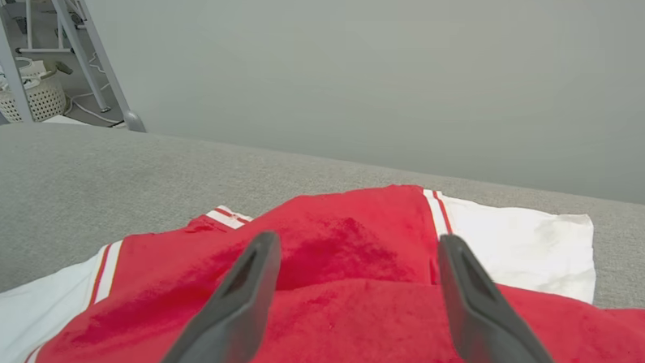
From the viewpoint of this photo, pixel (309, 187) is 38.2 cm away.
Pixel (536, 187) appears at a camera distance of 55.2 cm.
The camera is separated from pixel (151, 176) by 41.1 cm.
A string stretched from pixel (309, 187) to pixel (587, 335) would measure 25.1 cm.
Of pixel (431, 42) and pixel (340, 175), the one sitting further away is pixel (431, 42).
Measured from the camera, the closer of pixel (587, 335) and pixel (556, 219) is pixel (587, 335).
